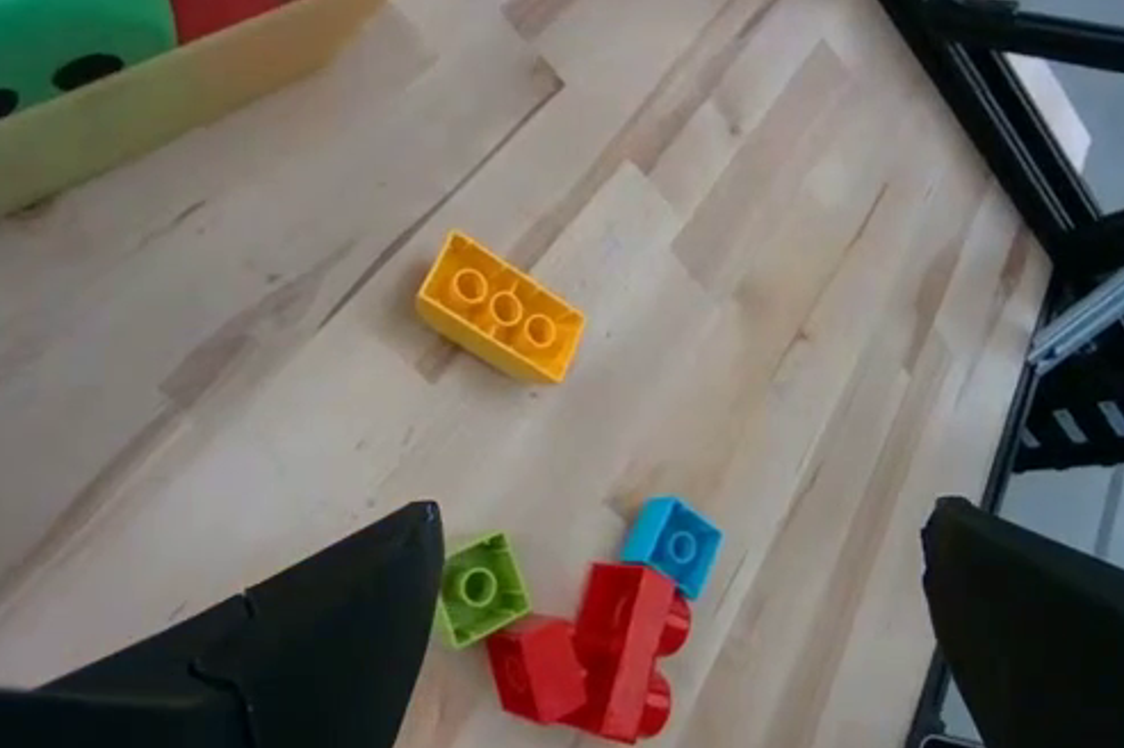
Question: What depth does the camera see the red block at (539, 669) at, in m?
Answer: 0.254 meters

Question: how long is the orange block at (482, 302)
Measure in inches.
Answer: 2.5 inches

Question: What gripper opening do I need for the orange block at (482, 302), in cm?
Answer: 3.5 centimeters

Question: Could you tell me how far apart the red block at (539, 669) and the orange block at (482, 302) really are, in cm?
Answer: 13.4 centimeters

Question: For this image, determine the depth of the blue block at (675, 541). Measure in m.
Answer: 0.311 meters

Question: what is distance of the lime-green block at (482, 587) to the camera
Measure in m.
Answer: 0.261 meters

